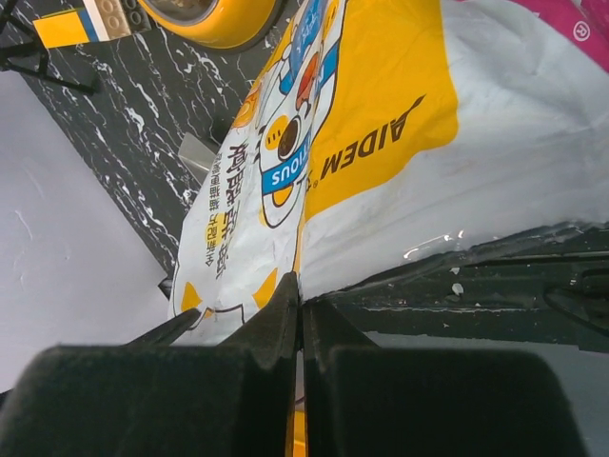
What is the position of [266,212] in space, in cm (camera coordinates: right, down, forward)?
(-2.1, -1.0, 20.2)

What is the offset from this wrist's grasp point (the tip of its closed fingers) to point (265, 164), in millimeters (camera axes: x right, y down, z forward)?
(-21, -59, 69)

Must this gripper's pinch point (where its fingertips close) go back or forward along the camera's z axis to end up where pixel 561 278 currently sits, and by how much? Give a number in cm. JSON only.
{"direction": "forward", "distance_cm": 24.1}

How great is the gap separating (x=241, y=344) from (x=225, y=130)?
1.512 feet

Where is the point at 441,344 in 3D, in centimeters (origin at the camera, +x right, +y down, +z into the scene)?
(19.5, 16.1, 53.4)

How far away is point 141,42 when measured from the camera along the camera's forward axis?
484 mm

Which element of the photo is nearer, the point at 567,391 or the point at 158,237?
the point at 567,391

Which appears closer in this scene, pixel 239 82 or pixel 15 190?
pixel 239 82

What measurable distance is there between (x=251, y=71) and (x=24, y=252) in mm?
573

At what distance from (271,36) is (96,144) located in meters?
0.451

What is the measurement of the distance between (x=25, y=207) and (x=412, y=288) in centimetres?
70.9

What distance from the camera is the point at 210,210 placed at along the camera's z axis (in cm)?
27.7

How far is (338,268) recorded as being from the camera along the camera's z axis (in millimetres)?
114

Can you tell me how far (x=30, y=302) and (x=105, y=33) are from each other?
0.528m

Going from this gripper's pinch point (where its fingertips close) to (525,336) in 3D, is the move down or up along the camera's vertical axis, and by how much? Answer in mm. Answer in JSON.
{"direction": "down", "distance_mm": 108}

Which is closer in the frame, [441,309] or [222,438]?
[222,438]

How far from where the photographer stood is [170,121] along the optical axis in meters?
0.543

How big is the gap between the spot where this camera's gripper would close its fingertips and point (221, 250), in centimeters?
10.7

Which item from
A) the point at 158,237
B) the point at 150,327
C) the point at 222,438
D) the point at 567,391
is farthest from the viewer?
the point at 150,327

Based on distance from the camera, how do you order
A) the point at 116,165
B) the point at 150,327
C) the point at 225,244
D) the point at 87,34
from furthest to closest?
the point at 150,327 → the point at 116,165 → the point at 87,34 → the point at 225,244

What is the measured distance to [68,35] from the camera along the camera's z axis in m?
0.447

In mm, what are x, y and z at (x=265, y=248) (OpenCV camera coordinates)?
(-21, 8, 195)

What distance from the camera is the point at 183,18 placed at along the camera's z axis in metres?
0.380

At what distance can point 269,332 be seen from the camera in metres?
0.086

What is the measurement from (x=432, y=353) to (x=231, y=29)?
0.415 metres

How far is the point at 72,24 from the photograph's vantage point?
0.434m

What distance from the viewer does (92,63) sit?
1.816 ft
